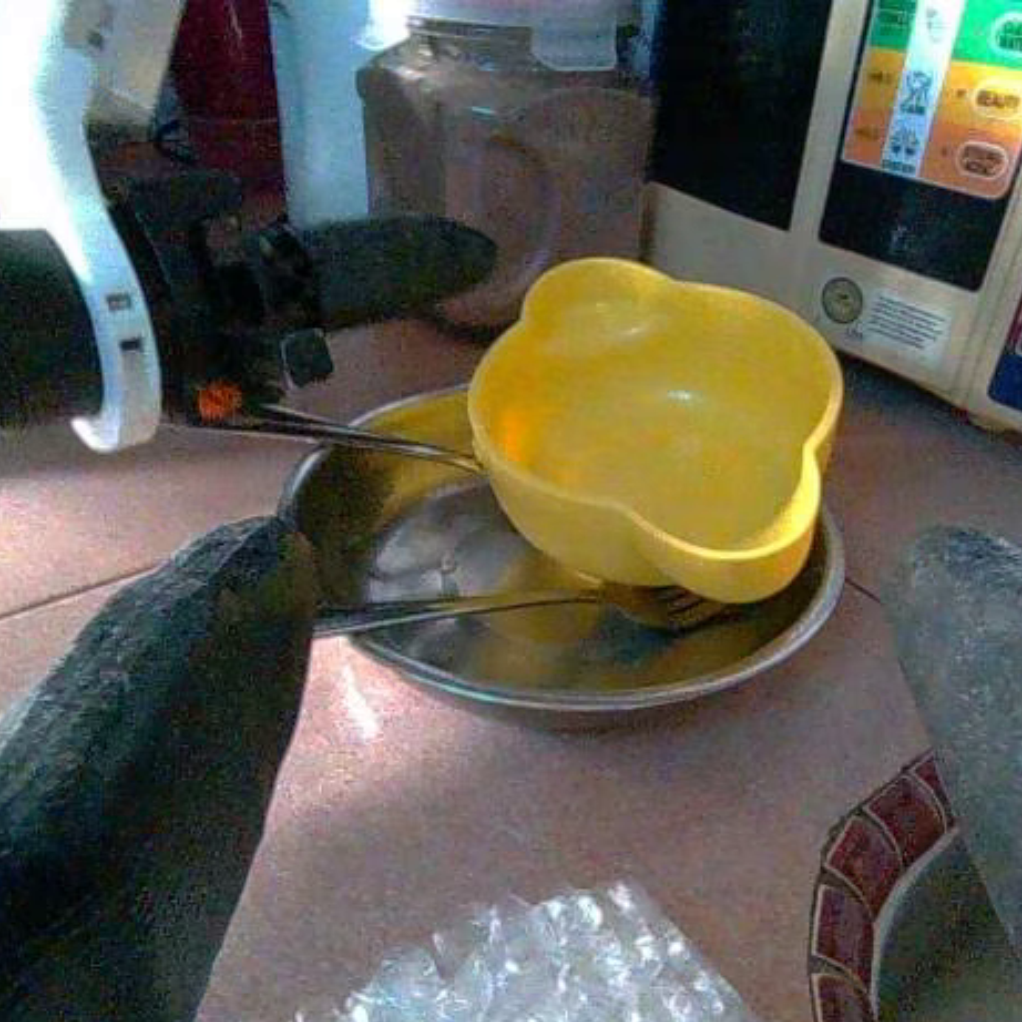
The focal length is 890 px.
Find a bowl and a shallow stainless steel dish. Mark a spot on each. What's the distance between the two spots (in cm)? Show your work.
Bowl: pixel (652, 415), depth ≈ 29.7 cm
Shallow stainless steel dish: pixel (395, 526), depth ≈ 28.6 cm
Difference across the image ≈ 9.1 cm
Depth difference = 29.7 - 28.6 = 1.1 cm
Total distance = √(difference across the image² + depth difference²) = √(9.1² + 1.1²) = 9.2 cm
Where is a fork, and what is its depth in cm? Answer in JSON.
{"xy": [657, 608], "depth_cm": 25.8}
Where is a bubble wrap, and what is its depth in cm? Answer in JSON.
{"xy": [584, 976], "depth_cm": 14.0}
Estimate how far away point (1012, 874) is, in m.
0.077
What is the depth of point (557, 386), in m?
0.294
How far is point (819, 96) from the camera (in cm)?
33.7
